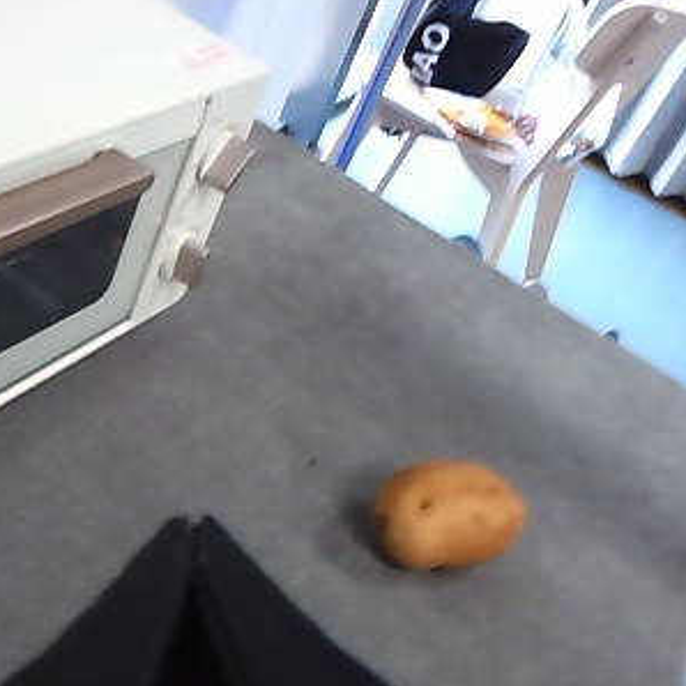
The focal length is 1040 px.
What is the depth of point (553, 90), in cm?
191.7
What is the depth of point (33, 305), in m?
0.549
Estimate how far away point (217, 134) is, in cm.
59.4
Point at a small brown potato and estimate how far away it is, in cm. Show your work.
Pixel: (445, 512)
Edges: (378, 515), (526, 515)
Apparent size = 526 - 378 = 148 px
Physical size: about 8.8 cm
Depth = focal length * physical size / apparent size = 1040 * 8.8 / 148 = 61.8 cm
